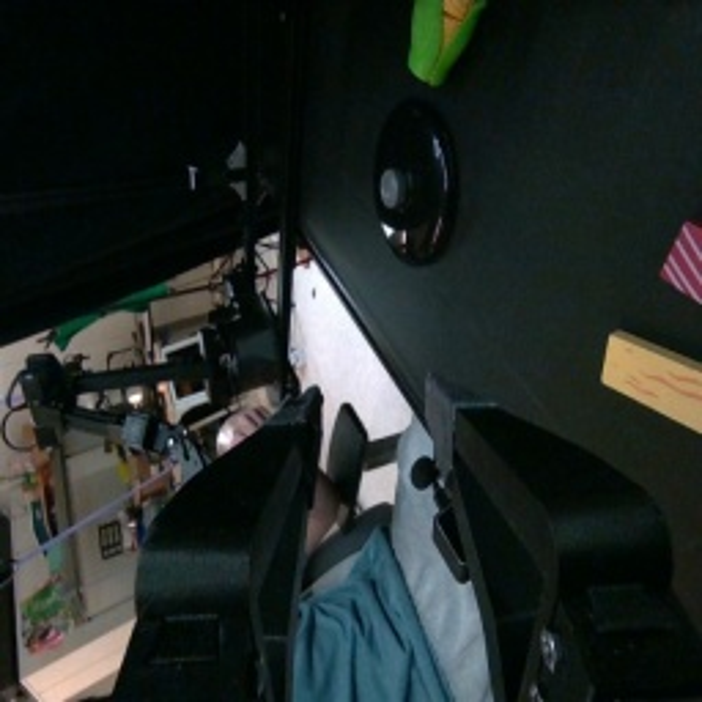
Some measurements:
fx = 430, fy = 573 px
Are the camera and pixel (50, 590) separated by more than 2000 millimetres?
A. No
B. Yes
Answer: B. Yes
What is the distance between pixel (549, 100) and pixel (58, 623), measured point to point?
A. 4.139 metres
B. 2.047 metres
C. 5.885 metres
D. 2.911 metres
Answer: A. 4.139 metres
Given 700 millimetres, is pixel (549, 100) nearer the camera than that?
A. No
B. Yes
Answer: B. Yes
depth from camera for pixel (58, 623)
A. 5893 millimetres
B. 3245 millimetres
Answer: B. 3245 millimetres
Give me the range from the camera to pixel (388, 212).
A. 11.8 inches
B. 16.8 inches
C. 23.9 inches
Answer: B. 16.8 inches
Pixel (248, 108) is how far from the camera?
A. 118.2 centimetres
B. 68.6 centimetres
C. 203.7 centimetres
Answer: B. 68.6 centimetres
